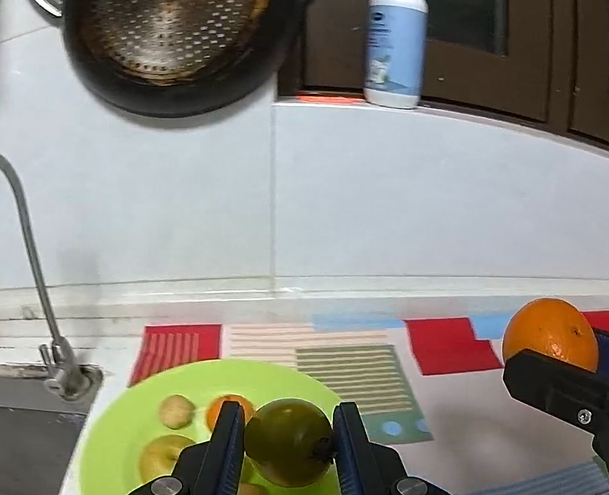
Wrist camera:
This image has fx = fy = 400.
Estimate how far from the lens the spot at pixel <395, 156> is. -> Roughly 15.8 inches.
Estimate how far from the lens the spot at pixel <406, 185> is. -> Roughly 16.3 inches.
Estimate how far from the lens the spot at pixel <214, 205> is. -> Roughly 15.8 inches.
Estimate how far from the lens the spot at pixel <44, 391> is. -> Roughly 13.4 inches.
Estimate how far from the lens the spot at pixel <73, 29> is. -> Roughly 11.0 inches.
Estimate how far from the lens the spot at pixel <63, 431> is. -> Roughly 11.9 inches.
